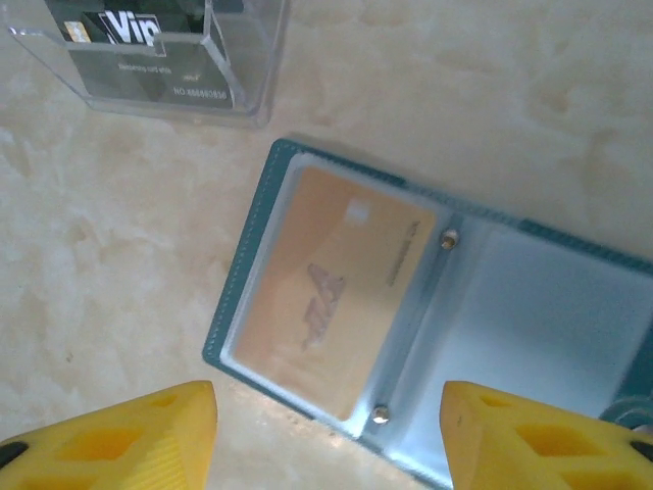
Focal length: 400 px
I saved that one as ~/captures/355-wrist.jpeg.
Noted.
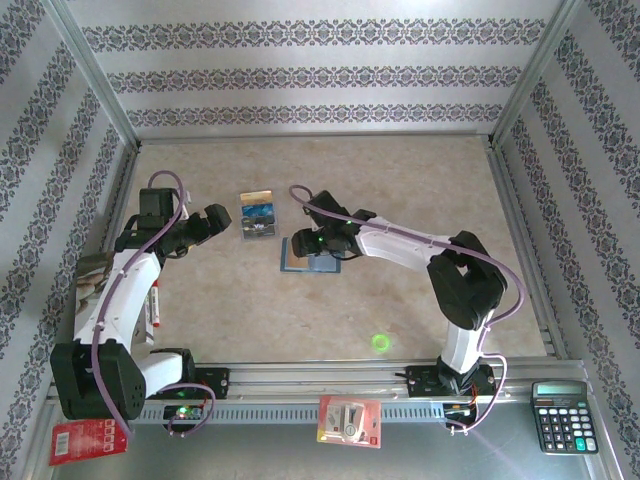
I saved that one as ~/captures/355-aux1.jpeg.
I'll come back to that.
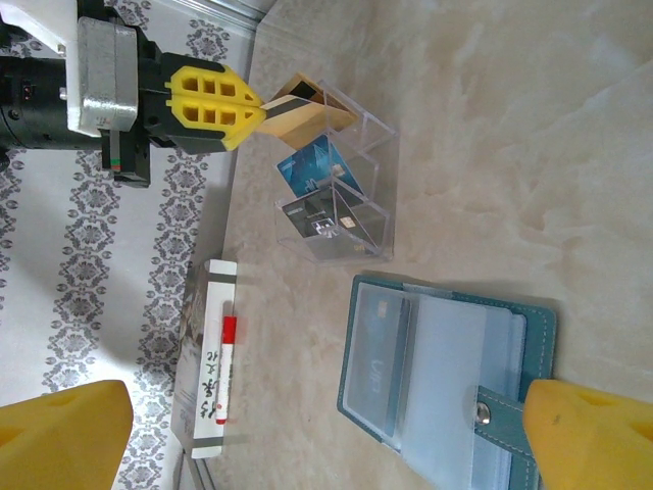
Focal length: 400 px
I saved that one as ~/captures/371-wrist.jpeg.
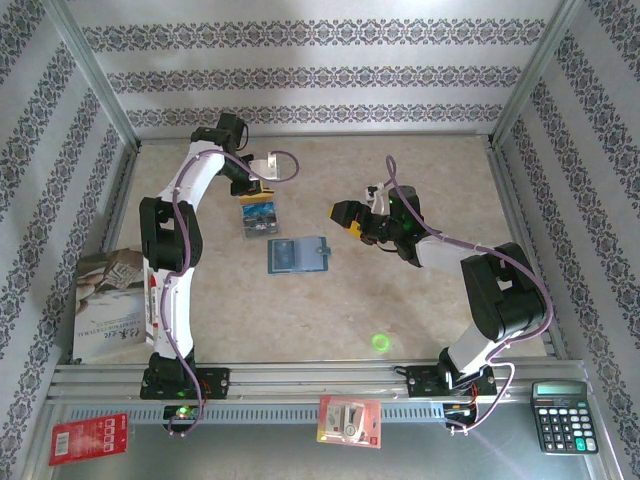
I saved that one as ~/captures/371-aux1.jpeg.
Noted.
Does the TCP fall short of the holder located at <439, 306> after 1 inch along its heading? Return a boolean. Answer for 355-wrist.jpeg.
true
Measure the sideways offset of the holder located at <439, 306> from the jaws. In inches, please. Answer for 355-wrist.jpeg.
right by 1.5
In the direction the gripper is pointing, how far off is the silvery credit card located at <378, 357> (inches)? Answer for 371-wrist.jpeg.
5.4
